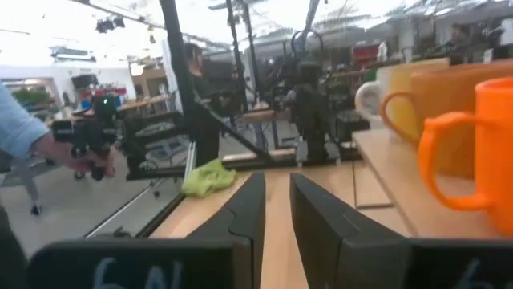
<question>Suppose the image is cut down the middle and the two halves trade places. Would the orange mug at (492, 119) then sit in the left-hand half? Answer in JSON.</question>
<answer>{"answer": "yes"}</answer>
<question>Where, right or left, would the orange mug be in a top-bottom flipped copy of the picture? Answer in JSON.</question>
<answer>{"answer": "right"}</answer>
